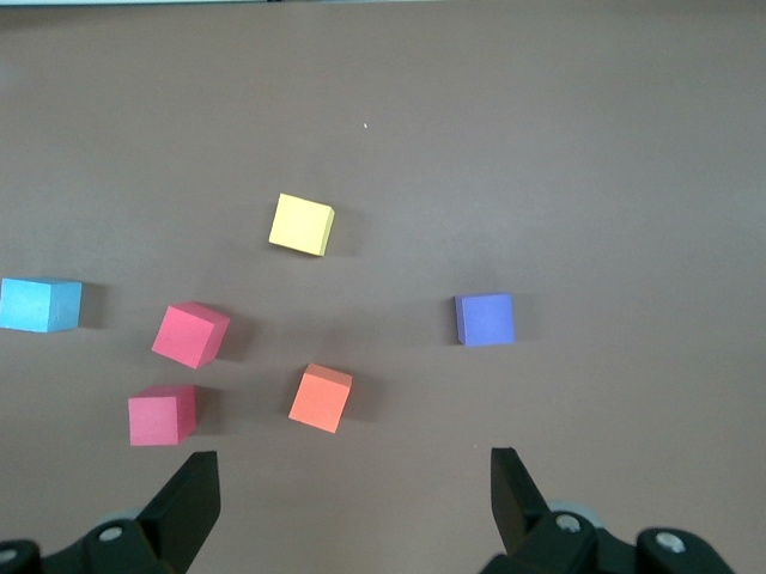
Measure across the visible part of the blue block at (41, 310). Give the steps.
Physical size ~ 6.6 cm
Opposite edges: (41, 278), (41, 331)
Size in pixels = 331 - 278 = 53 px
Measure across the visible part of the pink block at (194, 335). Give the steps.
Physical size ~ 7.4 cm
Opposite edges: (162, 322), (219, 345)
Size in pixels = sqrt((219 - 162)**2 + (345 - 322)**2) = 61 px
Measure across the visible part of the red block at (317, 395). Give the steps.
Physical size ~ 5.8 cm
Opposite edges: (298, 389), (344, 405)
Size in pixels = sqrt((344 - 298)**2 + (405 - 389)**2) = 49 px
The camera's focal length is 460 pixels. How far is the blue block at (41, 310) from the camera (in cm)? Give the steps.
Depth = focal length * physical size / size in pixels = 460 * 6.6 / 53 = 57.3 cm
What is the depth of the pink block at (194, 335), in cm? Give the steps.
Depth = focal length * physical size / size in pixels = 460 * 7.4 / 61 = 55.8 cm
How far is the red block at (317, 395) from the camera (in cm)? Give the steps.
Depth = focal length * physical size / size in pixels = 460 * 5.8 / 49 = 54.4 cm
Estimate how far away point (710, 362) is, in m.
0.622
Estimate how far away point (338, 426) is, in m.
0.627
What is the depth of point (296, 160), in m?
0.610
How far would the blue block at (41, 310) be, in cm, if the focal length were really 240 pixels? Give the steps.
Depth = focal length * physical size / size in pixels = 240 * 6.6 / 53 = 29.9 cm
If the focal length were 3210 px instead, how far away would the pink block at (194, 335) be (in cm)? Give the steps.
Depth = focal length * physical size / size in pixels = 3210 * 7.4 / 61 = 389.4 cm
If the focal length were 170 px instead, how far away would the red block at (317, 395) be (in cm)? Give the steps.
Depth = focal length * physical size / size in pixels = 170 * 5.8 / 49 = 20.1 cm
